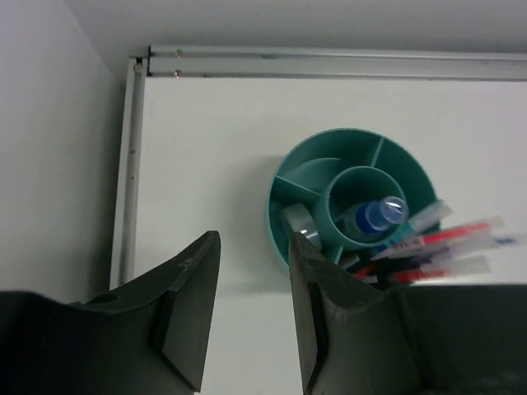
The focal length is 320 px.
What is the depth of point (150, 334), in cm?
6.2
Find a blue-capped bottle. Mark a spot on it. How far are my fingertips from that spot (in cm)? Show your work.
Where the fingertips would meet: at (253, 237), depth ≈ 14.9 cm
Blue-capped bottle: at (363, 222), depth ≈ 22.9 cm
Ahead = object depth - fingertip depth = 22.9 - 14.9 = 8.0 cm
Right of the fingertips ≈ 7.5 cm
Down from the fingertips ≈ -0.2 cm
Total distance = sqrt(ahead^2 + right^2 + down^2) = sqrt(8.0^2 + 7.5^2 + (-0.2)^2) = 11.0 cm
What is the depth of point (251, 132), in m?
0.378
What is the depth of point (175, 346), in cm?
7.8
